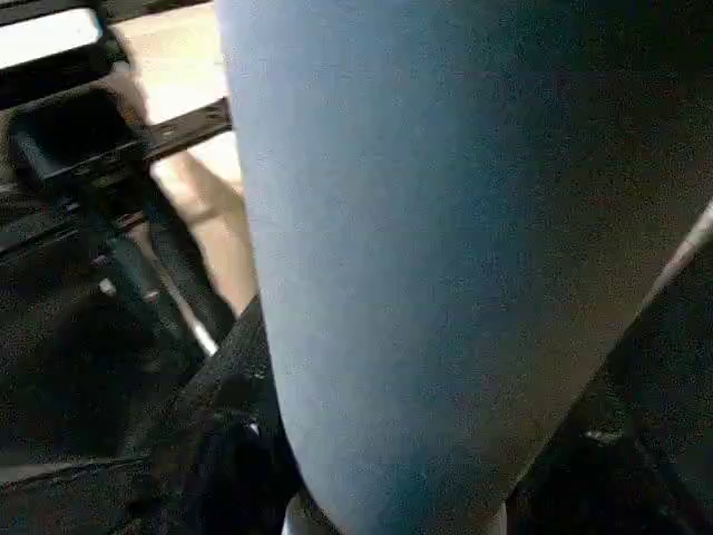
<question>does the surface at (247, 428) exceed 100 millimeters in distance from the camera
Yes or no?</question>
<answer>no</answer>
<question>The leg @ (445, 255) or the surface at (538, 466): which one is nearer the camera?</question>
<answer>Comparing the leg @ (445, 255) with the surface at (538, 466), the nearer to the camera is the leg @ (445, 255).</answer>
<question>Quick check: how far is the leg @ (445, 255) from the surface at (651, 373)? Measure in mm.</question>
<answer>The leg @ (445, 255) and the surface at (651, 373) sit about 166 millimeters from each other.</answer>
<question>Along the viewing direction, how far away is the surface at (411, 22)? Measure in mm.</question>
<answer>The camera's distance to the surface at (411, 22) comes out to 34 millimeters.</answer>
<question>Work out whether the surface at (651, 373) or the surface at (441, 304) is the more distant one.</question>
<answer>Looking at the surface at (651, 373) and the surface at (441, 304), the one further back is the surface at (651, 373).</answer>
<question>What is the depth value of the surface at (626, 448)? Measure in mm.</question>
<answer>Along the camera's viewing axis, the surface at (626, 448) is 66 millimeters out.</answer>
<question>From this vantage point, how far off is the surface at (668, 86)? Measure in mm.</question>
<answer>The surface at (668, 86) has a depth from the camera of 35 millimeters.</answer>
